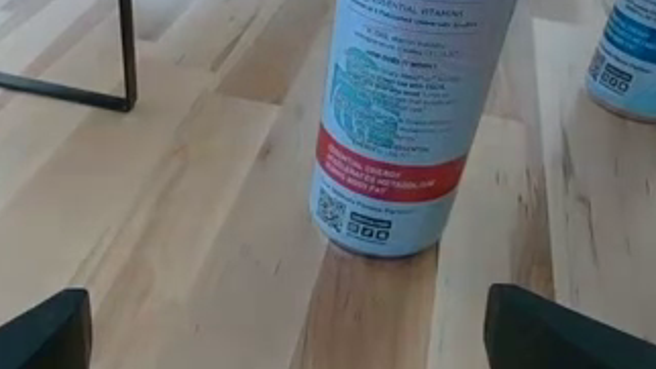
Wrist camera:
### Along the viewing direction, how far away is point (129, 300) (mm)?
Depth: 233mm.

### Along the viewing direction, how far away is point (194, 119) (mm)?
Depth: 333mm.

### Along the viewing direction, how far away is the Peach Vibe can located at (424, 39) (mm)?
Depth: 210mm.

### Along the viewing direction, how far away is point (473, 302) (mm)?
Depth: 257mm.

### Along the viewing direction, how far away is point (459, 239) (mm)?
Depth: 285mm.

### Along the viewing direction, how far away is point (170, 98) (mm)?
Depth: 345mm.

